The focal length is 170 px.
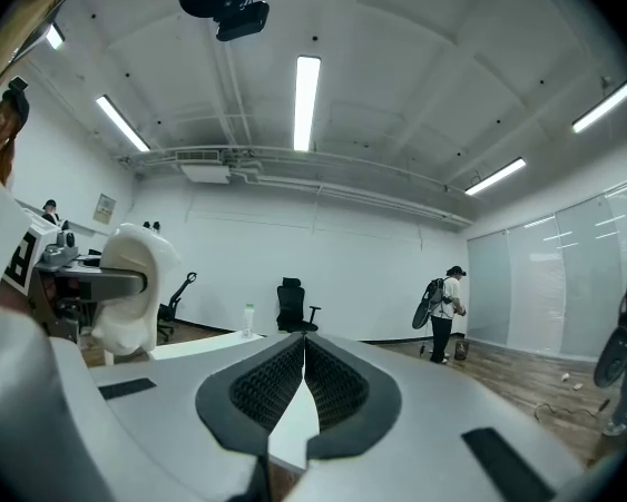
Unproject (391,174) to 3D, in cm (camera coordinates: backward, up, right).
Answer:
(-300.1, 151.8, 156.0)

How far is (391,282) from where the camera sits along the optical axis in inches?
126.96

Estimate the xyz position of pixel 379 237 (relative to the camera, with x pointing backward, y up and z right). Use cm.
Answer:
(-337.2, 27.5, 137.1)

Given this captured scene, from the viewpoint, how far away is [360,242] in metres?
3.29

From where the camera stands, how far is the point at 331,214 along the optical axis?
10.891 ft

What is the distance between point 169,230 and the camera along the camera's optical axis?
2.76 meters

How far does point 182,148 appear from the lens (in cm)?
203.6

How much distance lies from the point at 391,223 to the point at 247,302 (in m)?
3.33

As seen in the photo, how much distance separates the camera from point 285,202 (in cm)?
323.1

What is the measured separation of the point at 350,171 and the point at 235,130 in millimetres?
2365

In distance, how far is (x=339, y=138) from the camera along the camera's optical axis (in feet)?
9.30

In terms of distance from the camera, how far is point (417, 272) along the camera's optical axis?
3.35 meters

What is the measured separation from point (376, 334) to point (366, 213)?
2.48 meters

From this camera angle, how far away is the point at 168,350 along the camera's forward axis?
49.9 cm

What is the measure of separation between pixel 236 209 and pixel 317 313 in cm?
251.5

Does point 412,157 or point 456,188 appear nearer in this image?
point 456,188

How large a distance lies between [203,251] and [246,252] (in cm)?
87.0

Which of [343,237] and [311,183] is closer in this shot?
[311,183]

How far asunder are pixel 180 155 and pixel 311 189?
8.052 ft

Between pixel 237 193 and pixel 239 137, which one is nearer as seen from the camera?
pixel 239 137

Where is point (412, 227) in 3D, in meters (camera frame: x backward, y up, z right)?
(-3.554, 0.533, 2.291)
